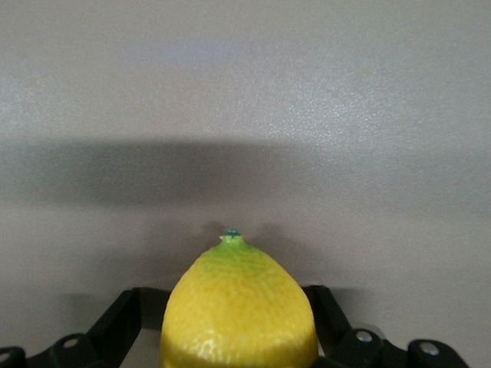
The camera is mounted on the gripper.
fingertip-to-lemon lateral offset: Right by 0.3 inches
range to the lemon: 3.9 inches
